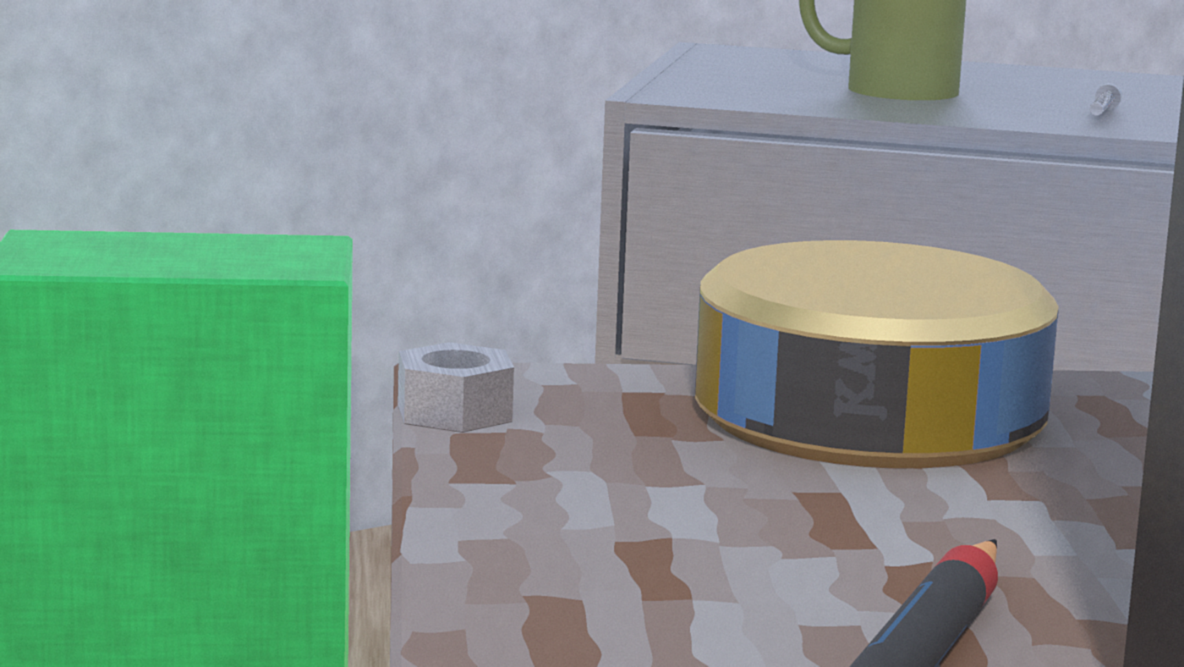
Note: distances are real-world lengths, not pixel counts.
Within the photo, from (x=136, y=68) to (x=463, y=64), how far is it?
0.409m

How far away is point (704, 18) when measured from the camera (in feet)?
9.838

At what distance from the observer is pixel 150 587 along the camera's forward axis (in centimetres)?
214.3

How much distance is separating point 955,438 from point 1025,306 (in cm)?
3.6

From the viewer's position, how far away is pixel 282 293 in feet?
6.826

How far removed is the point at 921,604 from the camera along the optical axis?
1.418ft

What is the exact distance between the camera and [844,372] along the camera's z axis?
53.6 centimetres

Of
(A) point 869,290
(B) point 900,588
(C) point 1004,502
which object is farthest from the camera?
(A) point 869,290

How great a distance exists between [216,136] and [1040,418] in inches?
86.22

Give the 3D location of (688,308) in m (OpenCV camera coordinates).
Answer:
(0.056, -0.015, 1.398)

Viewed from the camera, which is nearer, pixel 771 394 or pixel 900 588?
pixel 900 588

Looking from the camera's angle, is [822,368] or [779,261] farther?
[779,261]

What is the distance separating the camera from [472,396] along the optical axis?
557mm

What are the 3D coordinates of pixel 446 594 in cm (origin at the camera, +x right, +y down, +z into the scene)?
(-2.8, 5.0, 46.0)

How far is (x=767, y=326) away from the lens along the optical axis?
54.3 centimetres

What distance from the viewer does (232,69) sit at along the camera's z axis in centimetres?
266.4

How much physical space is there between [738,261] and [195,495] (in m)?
1.597
